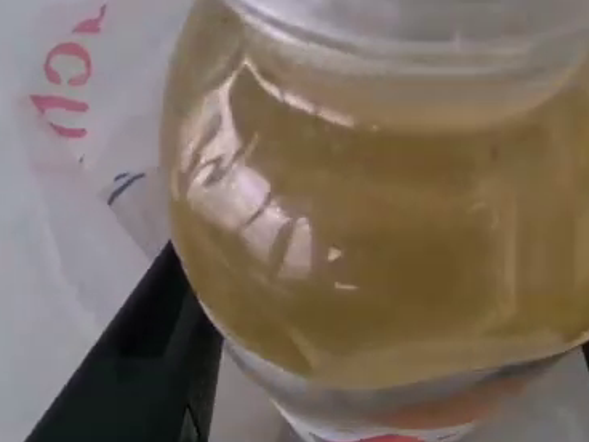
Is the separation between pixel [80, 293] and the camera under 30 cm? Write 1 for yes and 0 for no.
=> 1
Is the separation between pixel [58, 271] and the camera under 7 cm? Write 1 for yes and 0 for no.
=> 0
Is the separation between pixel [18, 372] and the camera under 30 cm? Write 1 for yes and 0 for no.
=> 1
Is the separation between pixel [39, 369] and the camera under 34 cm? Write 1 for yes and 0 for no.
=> 1
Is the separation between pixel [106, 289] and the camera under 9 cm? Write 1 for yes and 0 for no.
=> 0
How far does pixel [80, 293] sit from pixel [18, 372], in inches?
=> Best guess: 1 in.
